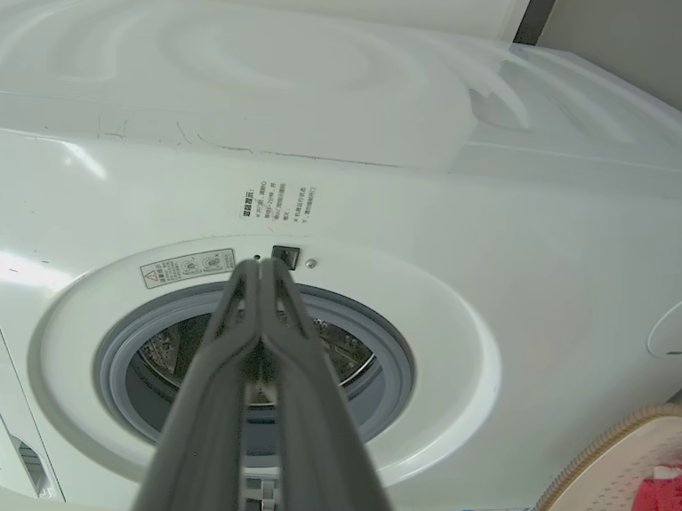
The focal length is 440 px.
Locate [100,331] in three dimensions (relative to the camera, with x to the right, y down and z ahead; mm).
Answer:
(-226, 72, 380)

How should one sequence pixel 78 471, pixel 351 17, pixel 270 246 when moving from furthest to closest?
pixel 351 17 → pixel 78 471 → pixel 270 246

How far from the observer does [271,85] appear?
1.244 feet

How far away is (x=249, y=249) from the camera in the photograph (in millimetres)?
343

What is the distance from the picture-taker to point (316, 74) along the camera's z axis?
43.2 cm

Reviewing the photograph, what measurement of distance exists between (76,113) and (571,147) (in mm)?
387

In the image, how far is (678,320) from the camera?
446mm

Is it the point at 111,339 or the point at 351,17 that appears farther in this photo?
the point at 351,17

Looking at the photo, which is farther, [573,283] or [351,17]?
[351,17]

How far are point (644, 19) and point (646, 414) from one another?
527 mm

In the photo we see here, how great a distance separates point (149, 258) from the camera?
333 millimetres

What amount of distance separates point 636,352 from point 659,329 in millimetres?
33

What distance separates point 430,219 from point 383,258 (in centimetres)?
5.4

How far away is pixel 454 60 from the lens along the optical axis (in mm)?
605

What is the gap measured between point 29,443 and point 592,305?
0.625 m

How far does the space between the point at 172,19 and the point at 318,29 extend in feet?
0.700

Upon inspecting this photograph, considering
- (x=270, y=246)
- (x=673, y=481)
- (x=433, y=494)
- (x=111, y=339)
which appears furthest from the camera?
(x=433, y=494)

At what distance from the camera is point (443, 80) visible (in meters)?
0.503

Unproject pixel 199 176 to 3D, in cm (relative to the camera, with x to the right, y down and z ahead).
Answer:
(-9.2, -5.2, 27.5)

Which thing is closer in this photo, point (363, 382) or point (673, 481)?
point (673, 481)

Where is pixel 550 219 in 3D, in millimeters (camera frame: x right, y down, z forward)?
(149, -26, 346)

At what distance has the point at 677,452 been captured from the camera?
46.9cm

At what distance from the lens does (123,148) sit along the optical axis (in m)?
0.255
